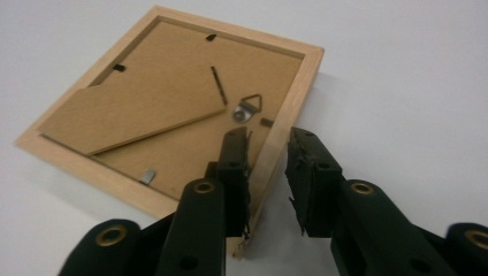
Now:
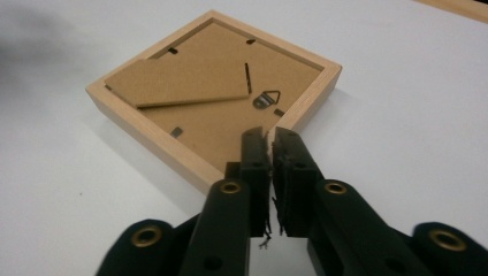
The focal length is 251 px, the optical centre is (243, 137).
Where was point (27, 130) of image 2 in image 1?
out of view
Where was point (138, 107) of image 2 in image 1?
moved
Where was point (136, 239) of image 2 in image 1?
on the gripper
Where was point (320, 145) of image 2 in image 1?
hidden
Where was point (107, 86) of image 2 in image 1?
moved
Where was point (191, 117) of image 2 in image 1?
moved
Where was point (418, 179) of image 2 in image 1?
hidden
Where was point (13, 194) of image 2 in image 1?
out of view
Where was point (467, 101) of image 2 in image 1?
[304, 26]
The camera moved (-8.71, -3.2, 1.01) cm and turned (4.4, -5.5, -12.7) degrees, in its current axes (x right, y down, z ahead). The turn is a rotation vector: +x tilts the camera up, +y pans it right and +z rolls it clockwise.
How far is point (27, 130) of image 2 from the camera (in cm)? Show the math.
Same point in image 1: out of view, so can't triangulate
Depth ≈ 17.5 cm
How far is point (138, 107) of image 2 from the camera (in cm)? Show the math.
Same point in image 1: it moved, so can't triangulate
Depth ≈ 14.9 cm
